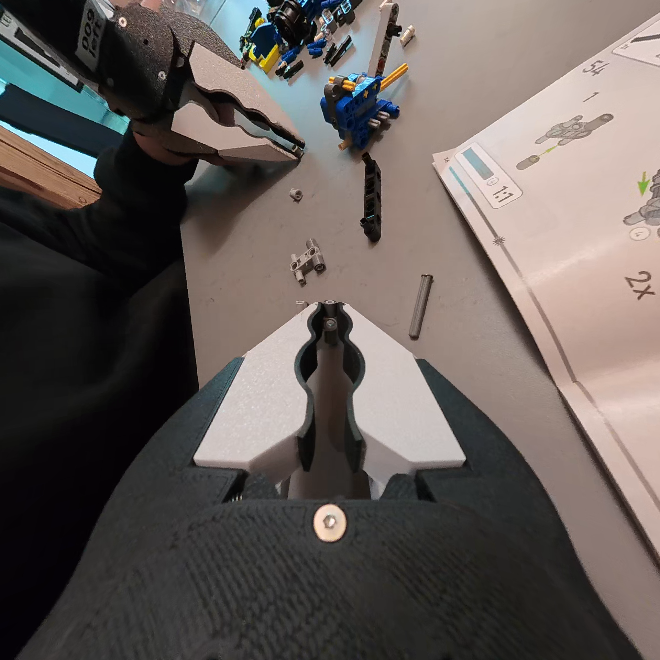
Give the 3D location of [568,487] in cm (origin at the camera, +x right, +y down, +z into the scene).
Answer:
(7.8, 5.1, 9.0)

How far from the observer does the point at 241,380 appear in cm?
8.5

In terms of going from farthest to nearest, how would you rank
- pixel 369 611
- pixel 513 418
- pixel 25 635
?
1. pixel 25 635
2. pixel 513 418
3. pixel 369 611

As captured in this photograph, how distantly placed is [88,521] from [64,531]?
0.040ft

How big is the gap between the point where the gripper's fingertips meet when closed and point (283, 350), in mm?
61

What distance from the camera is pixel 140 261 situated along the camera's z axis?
349 mm

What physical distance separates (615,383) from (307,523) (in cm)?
10.4

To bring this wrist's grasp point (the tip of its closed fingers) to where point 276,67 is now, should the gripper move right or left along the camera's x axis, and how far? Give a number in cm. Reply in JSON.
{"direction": "left", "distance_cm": 6.0}

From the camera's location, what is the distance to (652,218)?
3.33 inches

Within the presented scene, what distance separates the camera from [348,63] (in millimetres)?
234

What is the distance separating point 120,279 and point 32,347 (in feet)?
0.577

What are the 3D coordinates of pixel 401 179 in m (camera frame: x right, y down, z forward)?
(0.043, -0.091, 0.167)

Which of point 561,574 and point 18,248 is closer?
point 561,574

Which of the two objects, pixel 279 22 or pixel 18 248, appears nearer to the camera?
pixel 18 248

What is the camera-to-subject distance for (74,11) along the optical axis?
173mm

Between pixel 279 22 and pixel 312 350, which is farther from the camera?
pixel 279 22

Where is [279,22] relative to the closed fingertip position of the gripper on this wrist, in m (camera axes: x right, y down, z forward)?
(-0.050, -0.294, 0.125)

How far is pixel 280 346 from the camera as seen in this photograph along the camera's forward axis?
0.100 meters

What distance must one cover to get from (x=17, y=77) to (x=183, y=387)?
568.9 cm

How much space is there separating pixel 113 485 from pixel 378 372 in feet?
0.753

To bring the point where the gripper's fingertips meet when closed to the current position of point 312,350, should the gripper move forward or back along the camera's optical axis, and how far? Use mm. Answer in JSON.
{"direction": "back", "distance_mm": 48}

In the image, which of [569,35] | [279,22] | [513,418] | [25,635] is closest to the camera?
[513,418]

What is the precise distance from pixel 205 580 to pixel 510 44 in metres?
0.250

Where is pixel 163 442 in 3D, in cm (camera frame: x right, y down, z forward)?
(-4.0, 2.7, 6.7)

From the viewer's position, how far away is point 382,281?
15.4cm

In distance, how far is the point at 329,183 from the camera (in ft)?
0.670

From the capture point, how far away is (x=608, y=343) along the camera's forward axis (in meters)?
0.089
